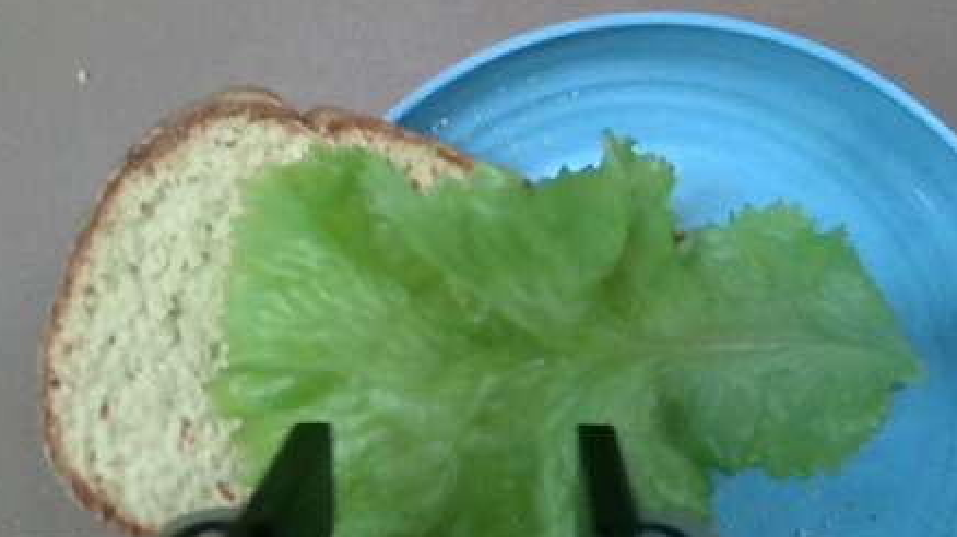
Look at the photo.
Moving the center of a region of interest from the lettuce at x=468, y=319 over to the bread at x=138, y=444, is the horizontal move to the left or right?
left
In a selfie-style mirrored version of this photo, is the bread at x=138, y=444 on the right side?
yes
